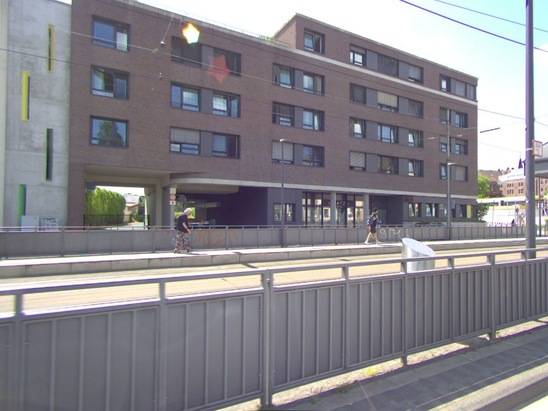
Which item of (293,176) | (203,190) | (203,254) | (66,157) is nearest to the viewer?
(203,254)

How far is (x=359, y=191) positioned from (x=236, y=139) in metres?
14.0

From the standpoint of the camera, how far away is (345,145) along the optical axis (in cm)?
2946

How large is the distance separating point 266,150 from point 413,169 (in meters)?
17.1

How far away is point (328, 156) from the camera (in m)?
28.5

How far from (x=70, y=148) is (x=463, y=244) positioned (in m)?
22.8

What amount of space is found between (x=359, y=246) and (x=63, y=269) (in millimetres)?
10785

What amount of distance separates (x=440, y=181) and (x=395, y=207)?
6564 mm

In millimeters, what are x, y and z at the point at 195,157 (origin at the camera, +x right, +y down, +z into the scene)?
(-5318, -3134, 23172)

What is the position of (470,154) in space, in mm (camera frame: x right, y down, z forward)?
(22594, -5587, 38054)

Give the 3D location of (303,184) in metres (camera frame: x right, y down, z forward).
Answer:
(2.40, -1.67, 27.23)

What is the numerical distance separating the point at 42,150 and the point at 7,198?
303 cm

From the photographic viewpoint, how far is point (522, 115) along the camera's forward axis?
15.2 ft

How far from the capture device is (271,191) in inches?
1025

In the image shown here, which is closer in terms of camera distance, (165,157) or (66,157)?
(66,157)

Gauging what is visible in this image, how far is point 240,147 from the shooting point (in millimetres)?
24839

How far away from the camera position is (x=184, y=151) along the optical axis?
23.1 meters

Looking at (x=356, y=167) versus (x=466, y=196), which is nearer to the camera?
(x=356, y=167)

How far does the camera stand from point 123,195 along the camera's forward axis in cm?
5569

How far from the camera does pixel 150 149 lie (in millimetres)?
21884

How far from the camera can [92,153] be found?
20356mm

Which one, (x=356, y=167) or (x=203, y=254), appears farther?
(x=356, y=167)

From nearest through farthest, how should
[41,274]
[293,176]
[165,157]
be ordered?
1. [41,274]
2. [165,157]
3. [293,176]
